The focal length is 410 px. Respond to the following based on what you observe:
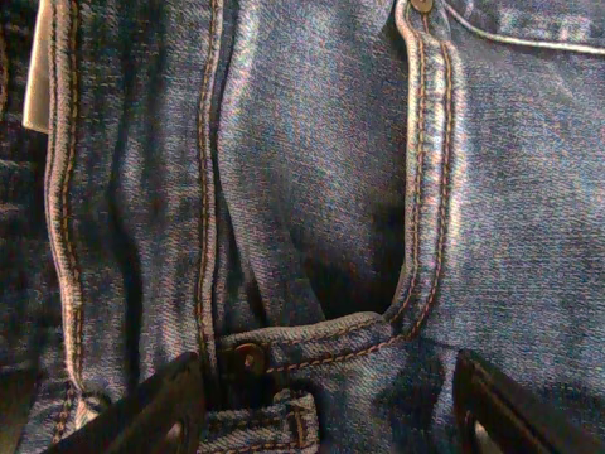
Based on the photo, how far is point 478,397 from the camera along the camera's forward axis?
0.08 meters

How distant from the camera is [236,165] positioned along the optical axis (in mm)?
116

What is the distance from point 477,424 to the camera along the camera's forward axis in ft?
0.26

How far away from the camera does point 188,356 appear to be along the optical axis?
9.1 centimetres

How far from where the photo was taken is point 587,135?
0.12m

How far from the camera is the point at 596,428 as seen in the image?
10.3 cm

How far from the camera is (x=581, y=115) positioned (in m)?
0.12

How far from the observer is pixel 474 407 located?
0.08 metres

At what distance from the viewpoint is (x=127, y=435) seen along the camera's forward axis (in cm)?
6.3

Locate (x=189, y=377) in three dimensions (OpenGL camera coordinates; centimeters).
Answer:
(-2.4, -3.2, -8.8)
